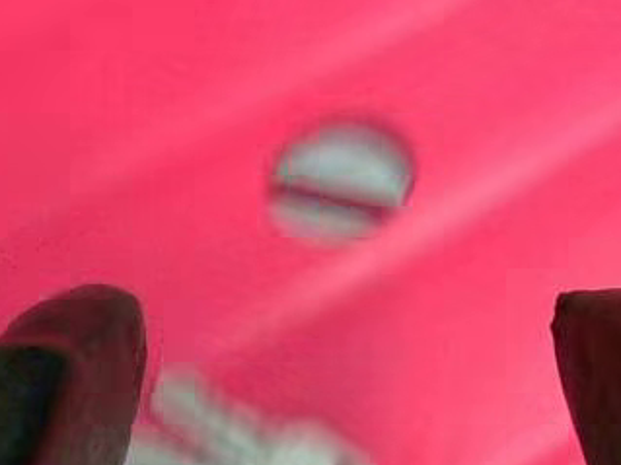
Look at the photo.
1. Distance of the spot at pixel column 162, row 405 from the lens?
About 149 millimetres.
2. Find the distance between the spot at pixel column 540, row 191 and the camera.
About 173 millimetres.
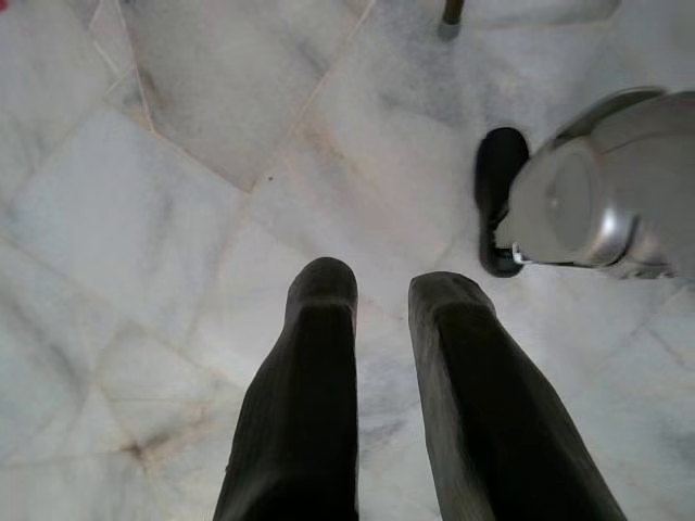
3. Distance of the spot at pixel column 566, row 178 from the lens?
About 265 millimetres.
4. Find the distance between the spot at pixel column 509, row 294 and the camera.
About 624 millimetres.
